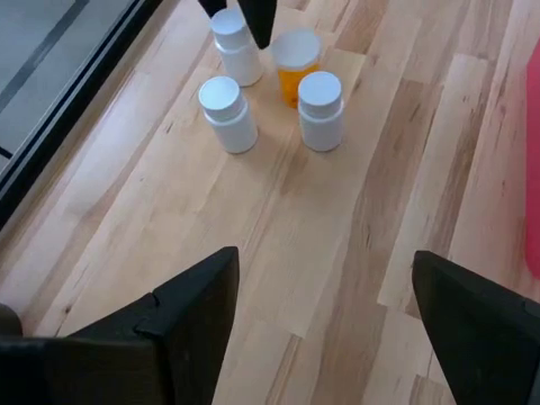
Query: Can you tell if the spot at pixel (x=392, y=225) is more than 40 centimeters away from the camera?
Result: no
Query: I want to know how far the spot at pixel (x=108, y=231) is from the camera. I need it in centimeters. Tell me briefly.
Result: Looking through the camera, the spot at pixel (x=108, y=231) is about 35.7 centimeters away.
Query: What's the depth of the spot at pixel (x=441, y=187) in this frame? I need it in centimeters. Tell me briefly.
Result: The spot at pixel (x=441, y=187) appears at a camera distance of 32.1 centimeters.
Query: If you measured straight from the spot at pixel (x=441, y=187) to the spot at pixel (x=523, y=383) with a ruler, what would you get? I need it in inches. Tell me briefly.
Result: Between the spot at pixel (x=441, y=187) and the spot at pixel (x=523, y=383), the distance is 11.3 inches.
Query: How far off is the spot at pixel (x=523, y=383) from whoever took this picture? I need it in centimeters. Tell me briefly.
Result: Looking through the camera, the spot at pixel (x=523, y=383) is about 6.0 centimeters away.
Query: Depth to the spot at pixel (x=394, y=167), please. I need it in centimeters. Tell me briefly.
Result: Seen from the camera, the spot at pixel (x=394, y=167) lies at a depth of 33.6 centimeters.
